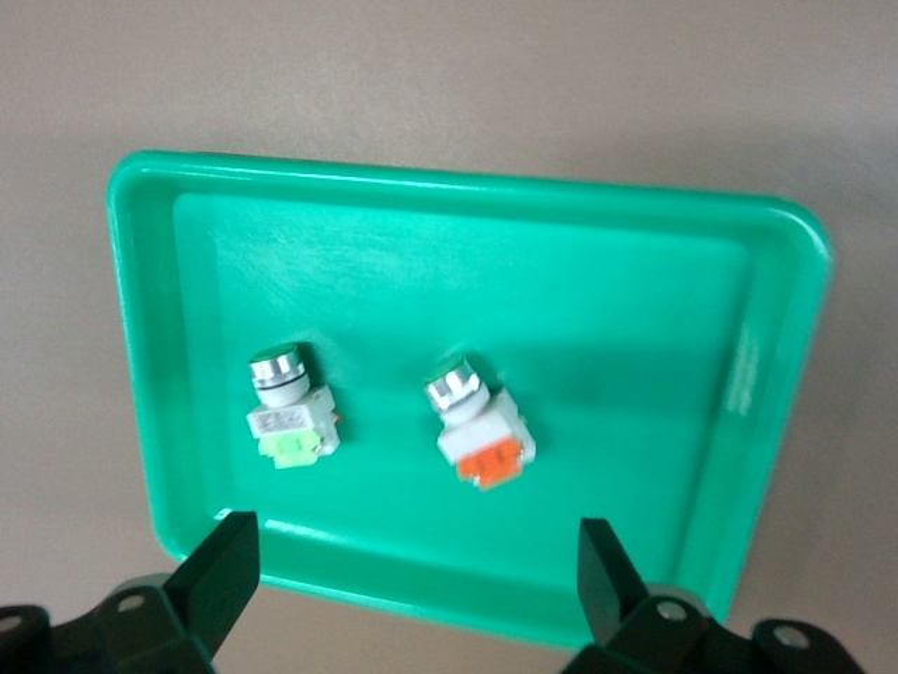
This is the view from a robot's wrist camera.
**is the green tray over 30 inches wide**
no

